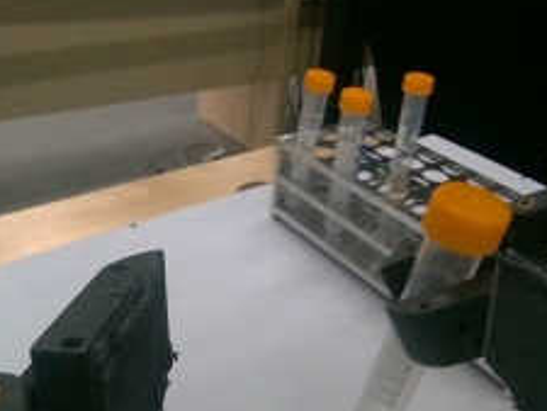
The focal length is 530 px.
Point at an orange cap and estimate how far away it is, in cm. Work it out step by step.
Location: (465, 220)
Edges: (429, 202), (502, 235)
Size in pixels = sqrt((502 - 429)**2 + (235 - 202)**2) = 80 px
Physical size ~ 2.0 cm
Distance from the camera = focal length * physical size / size in pixels = 530 * 2.0 / 80 = 13.2 cm
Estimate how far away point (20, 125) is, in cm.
221.7
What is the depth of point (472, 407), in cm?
31.0
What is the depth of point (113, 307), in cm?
8.0
